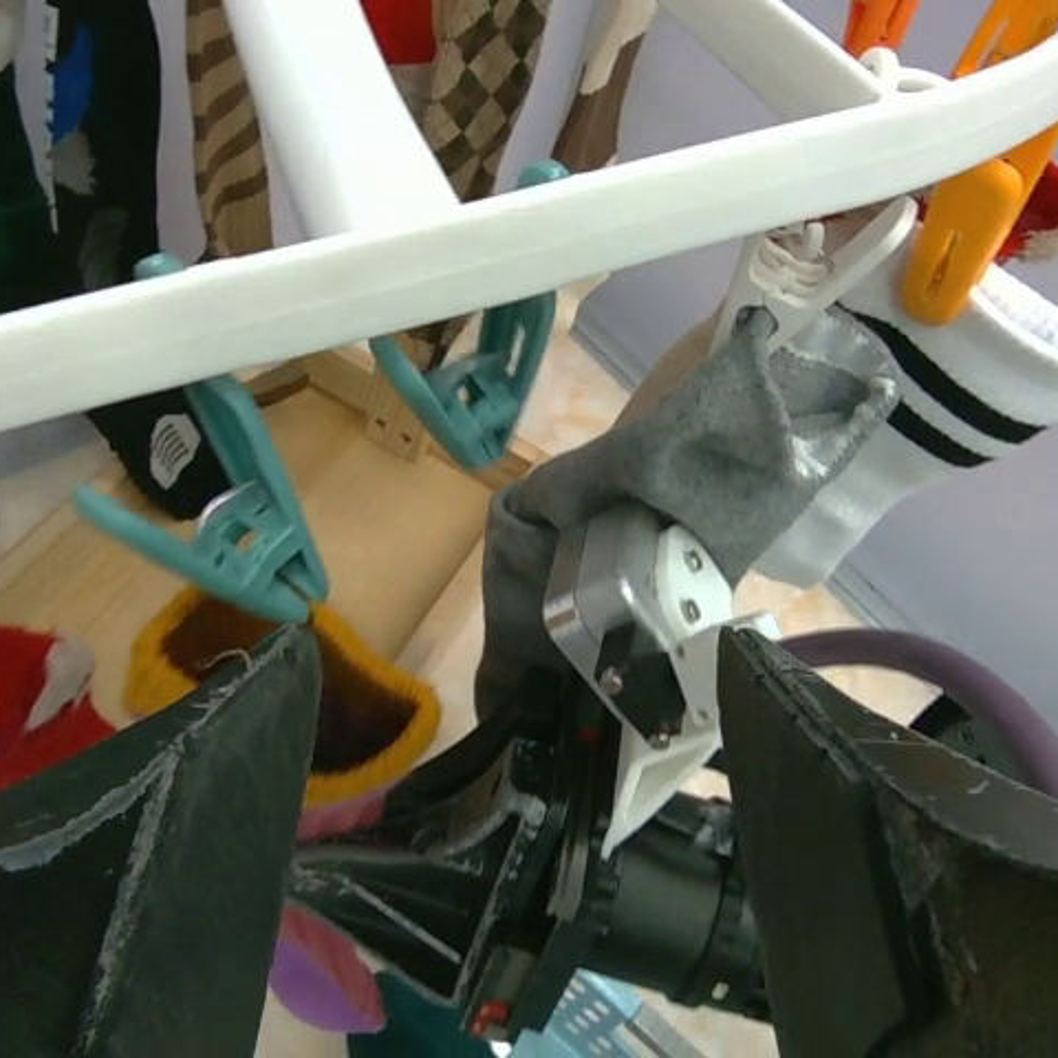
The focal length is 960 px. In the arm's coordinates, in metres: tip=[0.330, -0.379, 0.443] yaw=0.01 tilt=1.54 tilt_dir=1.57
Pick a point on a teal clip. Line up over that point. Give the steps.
Teal clip: at (228, 530)
Going straight down, the gripper lands at: (399, 946)
Error right in the image ≈ -0.051 m
Error up in the image ≈ 0.031 m
Image right, in the arm's axes = (cos(yaw), sin(yaw)) = (cos(0.01), sin(0.01)) = (1.000, 0.010)
Image up, in the arm's axes = (-sin(yaw), cos(yaw)) = (-0.010, 1.000)
Move = error right × image right + error up × image up = -0.051 × (1.000, 0.010) + 0.031 × (-0.010, 1.000) = (-0.051, 0.030) m
New position = tip + move = (0.330, -0.379) + (-0.051, 0.030) = (0.279, -0.349) m
Distance to move = √((-0.051)² + 0.030²) = 0.059 m
Lined up before the move (within 0.02 m)? 0.059 ≥ 0.02, so no
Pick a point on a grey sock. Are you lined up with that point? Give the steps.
Grey sock: at (713, 441)
Going straight down, the gripper lands at: (399, 946)
Error right in the image ≈ 0.046 m
Error up in the image ≈ 0.066 m
Image right, in the arm's axes = (cos(yaw), sin(yaw)) = (cos(0.01), sin(0.01)) = (1.000, 0.010)
Image up, in the arm's axes = (-sin(yaw), cos(yaw)) = (-0.010, 1.000)
Move = error right × image right + error up × image up = 0.046 × (1.000, 0.010) + 0.066 × (-0.010, 1.000) = (0.045, 0.066) m
New position = tip + move = (0.330, -0.379) + (0.045, 0.066) = (0.375, -0.313) m
Distance to move = √(0.045² + 0.066²) = 0.080 m
Lined up (within 0.02 m)? 0.080 ≥ 0.02, so no
